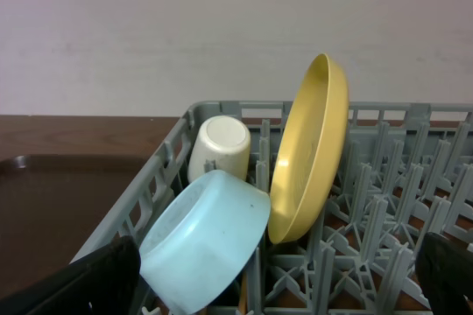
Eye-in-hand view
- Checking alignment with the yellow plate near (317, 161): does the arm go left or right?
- right
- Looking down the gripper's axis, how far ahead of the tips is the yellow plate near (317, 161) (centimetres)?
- 10.0 cm
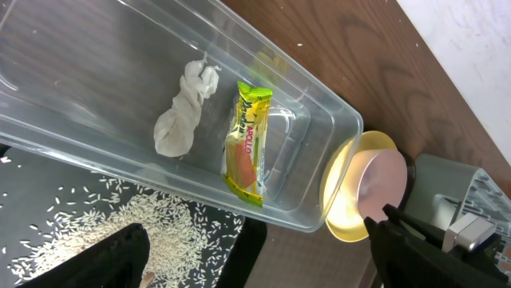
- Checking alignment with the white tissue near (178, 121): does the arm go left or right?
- left
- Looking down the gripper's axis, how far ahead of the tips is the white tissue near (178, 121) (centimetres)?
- 16.1 cm
